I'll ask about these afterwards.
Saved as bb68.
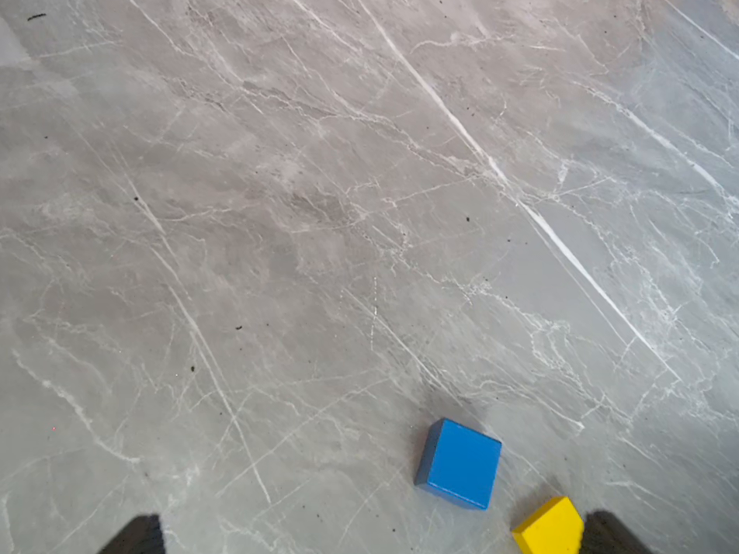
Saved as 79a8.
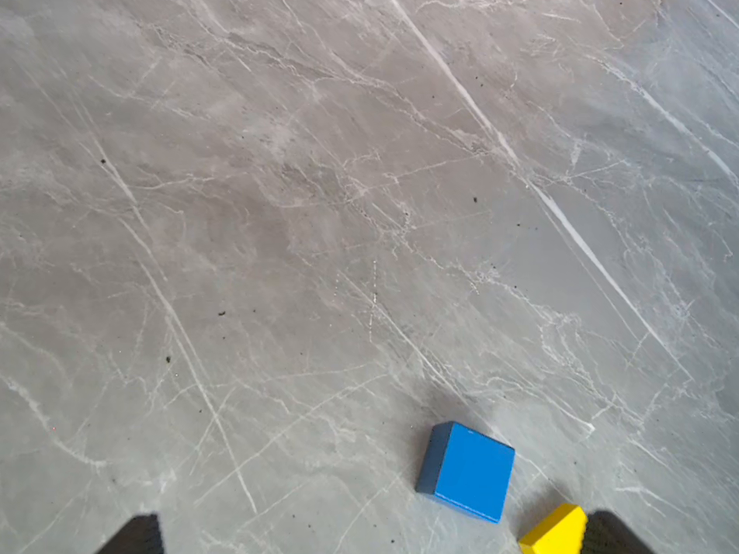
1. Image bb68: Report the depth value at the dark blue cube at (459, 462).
It's roughly 24 centimeters from the lens.
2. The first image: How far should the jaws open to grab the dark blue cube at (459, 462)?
About 3 centimeters.
